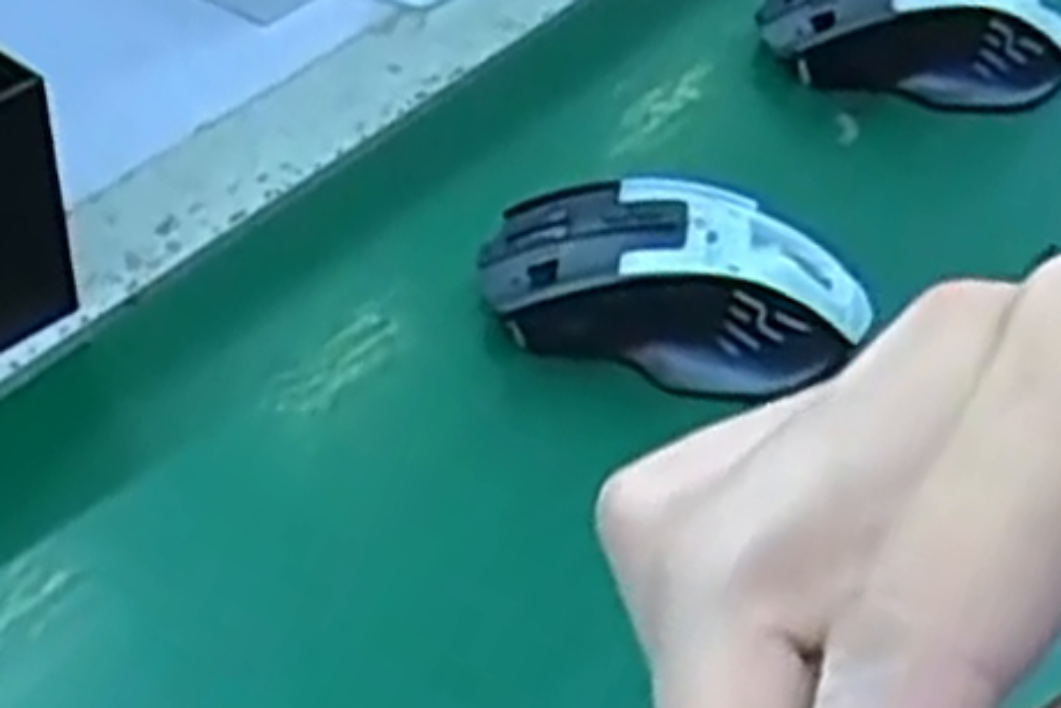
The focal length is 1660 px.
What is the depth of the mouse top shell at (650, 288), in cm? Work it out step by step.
Endpoints: (494, 231), (866, 339)
Real size: about 11.9 cm
Size in pixels = sqrt((866 - 494)^2 + (339 - 231)^2) = 387 px
Distance = focal length * real size / size in pixels = 1660 * 11.9 / 387 = 51.0 cm
